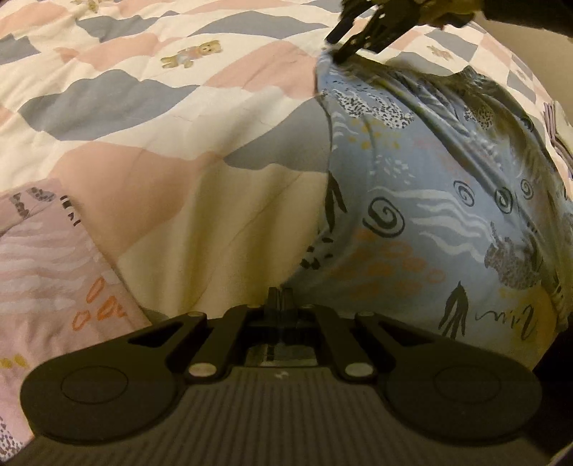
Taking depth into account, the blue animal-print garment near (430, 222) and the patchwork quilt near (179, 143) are 0.22 meters apart.
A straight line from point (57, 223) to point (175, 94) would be 0.18 meters long.
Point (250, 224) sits 0.17 meters from the camera.
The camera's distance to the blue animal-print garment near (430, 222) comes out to 0.19 meters.
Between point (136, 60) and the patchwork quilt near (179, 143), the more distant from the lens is point (136, 60).
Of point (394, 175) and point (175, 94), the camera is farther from point (175, 94).
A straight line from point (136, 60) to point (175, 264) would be 0.30 meters long.
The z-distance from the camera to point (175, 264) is 0.15 meters.
